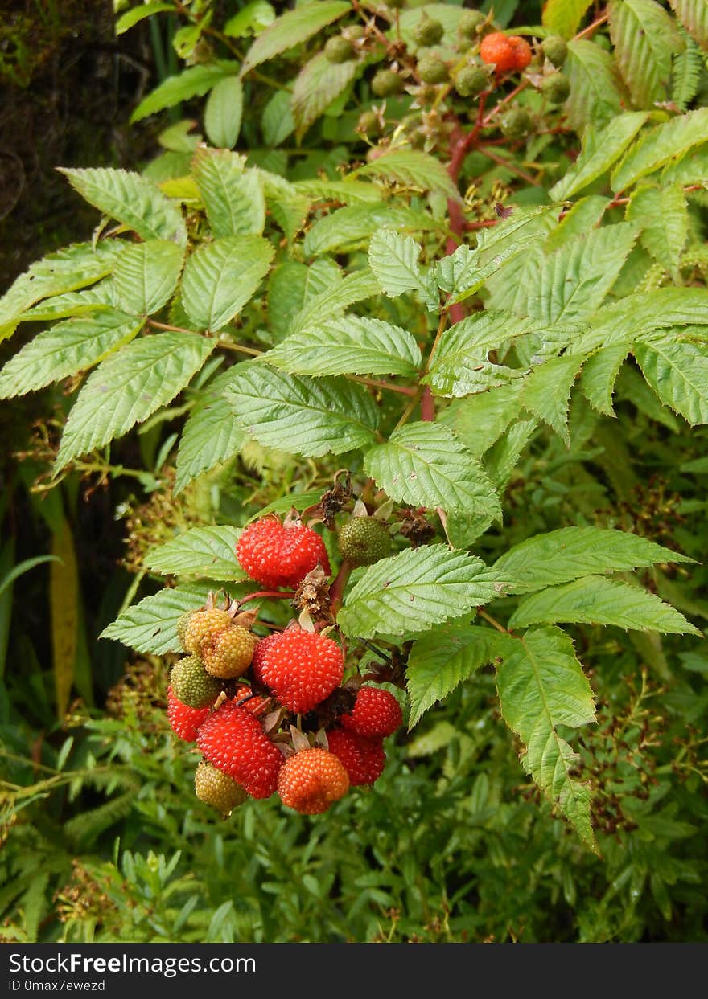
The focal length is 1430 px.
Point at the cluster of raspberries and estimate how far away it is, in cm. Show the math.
Position in the image: (275, 693)
Edges: (245, 530), (302, 812)
Size in pixels = √((302 - 245)² + (812 - 530)²) = 288 px
Actual size ≈ 6.3 cm
Distance from the camera = focal length × actual size / size in pixels = 1430 × 6.3 / 288 = 31.3 cm
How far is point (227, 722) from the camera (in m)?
0.311
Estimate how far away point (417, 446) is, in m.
0.334
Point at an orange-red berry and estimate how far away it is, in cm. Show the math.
Position in the image: (312, 781)
Edges: (279, 794), (344, 767)
Size in pixels = √((344 - 279)² + (794 - 767)²) = 70 px
Actual size ≈ 1.5 cm
Distance from the camera = focal length × actual size / size in pixels = 1430 × 1.5 / 70 = 30.6 cm
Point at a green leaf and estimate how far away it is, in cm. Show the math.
Position in the image: (543, 710)
Edges: (531, 632), (595, 851)
Size in pixels = √((595 - 531)² + (851 - 632)²) = 228 px
Actual size ≈ 5.1 cm
Distance from the camera = focal length × actual size / size in pixels = 1430 × 5.1 / 228 = 32.0 cm
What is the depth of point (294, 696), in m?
0.303
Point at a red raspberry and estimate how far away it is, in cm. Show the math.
Position in the image: (241, 749)
Edges: (212, 712), (273, 790)
Size in pixels = √((273 - 212)² + (790 - 712)²) = 99 px
Actual size ≈ 2.2 cm
Distance from the camera = focal length × actual size / size in pixels = 1430 × 2.2 / 99 = 31.8 cm
